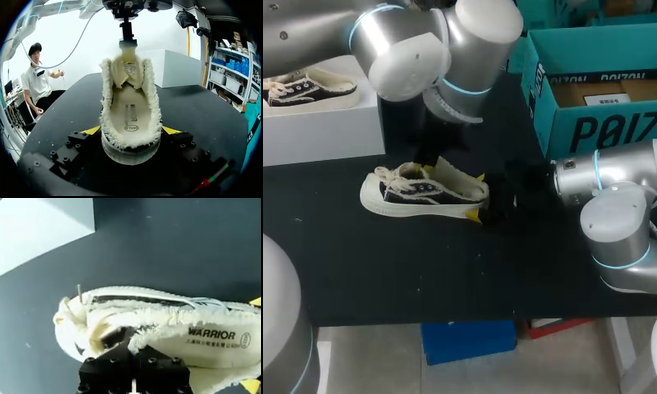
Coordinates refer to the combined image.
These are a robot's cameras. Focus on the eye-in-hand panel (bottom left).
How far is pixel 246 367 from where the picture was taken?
0.443ft

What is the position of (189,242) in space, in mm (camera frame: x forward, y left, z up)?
(190, -72, 65)

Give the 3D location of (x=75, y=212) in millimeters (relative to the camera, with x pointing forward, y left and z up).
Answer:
(189, 70, 104)

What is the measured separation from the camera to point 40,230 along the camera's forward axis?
18.8 centimetres

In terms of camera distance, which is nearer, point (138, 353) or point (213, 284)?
point (138, 353)

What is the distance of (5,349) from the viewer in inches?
12.74

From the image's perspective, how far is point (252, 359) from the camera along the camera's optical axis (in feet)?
0.45

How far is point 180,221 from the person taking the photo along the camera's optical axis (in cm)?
19.4

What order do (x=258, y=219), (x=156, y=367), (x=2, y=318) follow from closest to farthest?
1. (x=156, y=367)
2. (x=258, y=219)
3. (x=2, y=318)

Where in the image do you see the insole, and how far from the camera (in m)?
[216, 341], 0.147 m

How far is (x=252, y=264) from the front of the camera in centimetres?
16.3

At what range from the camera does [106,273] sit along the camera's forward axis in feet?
0.74

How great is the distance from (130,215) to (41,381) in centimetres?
33.9

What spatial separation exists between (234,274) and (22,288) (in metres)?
0.36

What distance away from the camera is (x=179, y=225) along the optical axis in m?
0.19

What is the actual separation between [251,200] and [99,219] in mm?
224

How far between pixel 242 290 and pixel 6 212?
27.6 cm

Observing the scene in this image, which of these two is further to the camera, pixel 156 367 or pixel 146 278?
pixel 146 278
